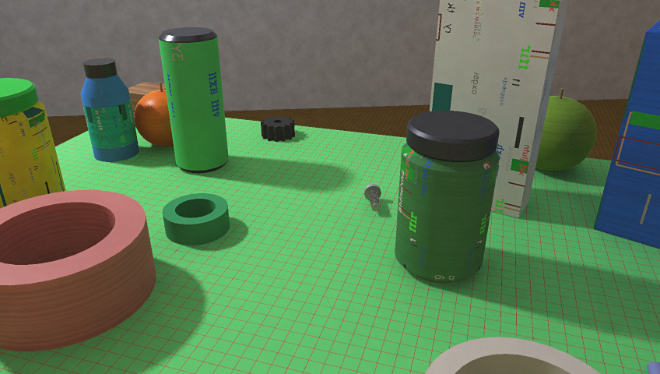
The bottle seen at column 108, row 112 sits 52.7 cm from the camera.
Measured in 3D, the distance from the jar seen at column 446, row 194 to the bottle seen at column 108, row 112 is 36.3 cm.
From the lens, the spot at column 475, row 44 is about 41.1 cm away.
Looking at the can seen at column 194, row 97 and the jar seen at column 446, row 194, the camera sits closer to the jar.
Of the two, the spot at column 573, row 266 and the spot at column 482, row 184, the farther is the spot at column 573, row 266.
In this image, the depth of the spot at column 436, row 122 is roughly 34.4 cm.
The range from the camera to the spot at column 427, row 183 is 33.3 cm.
